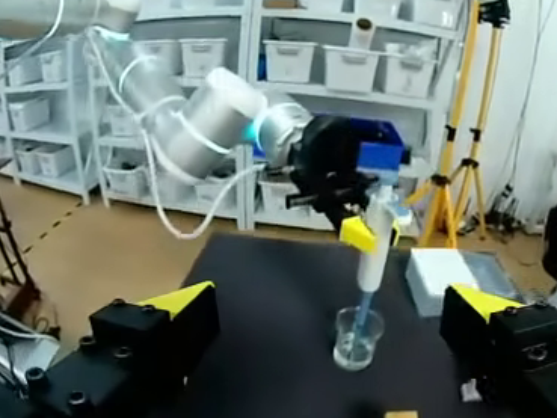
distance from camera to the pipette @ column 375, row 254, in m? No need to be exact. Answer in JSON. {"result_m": 0.3}
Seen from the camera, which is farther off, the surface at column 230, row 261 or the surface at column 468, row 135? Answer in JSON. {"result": "surface at column 468, row 135"}
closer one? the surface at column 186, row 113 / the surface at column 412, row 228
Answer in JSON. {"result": "surface at column 186, row 113"}
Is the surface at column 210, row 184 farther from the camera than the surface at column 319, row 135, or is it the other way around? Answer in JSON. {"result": "surface at column 210, row 184"}
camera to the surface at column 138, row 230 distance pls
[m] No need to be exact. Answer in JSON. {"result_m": 2.1}
